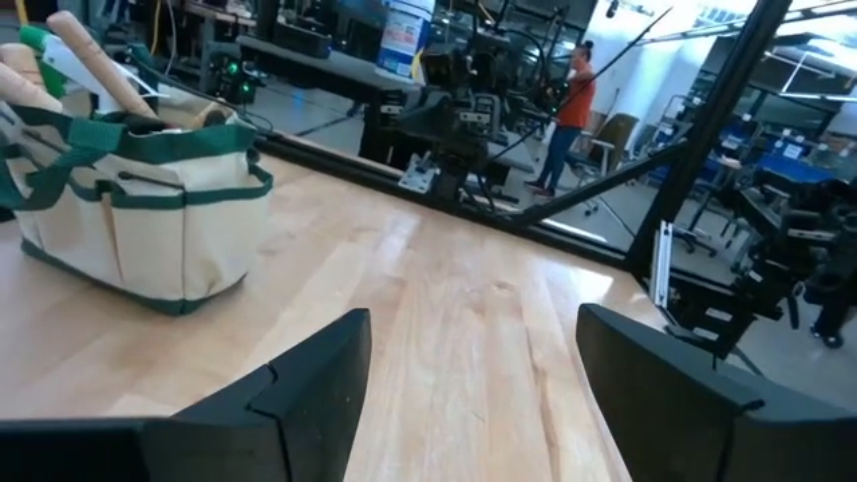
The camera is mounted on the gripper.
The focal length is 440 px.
* **the bag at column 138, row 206 horizontal side vs hand:** left
* **end effector approach distance the bag:** 17 centimetres
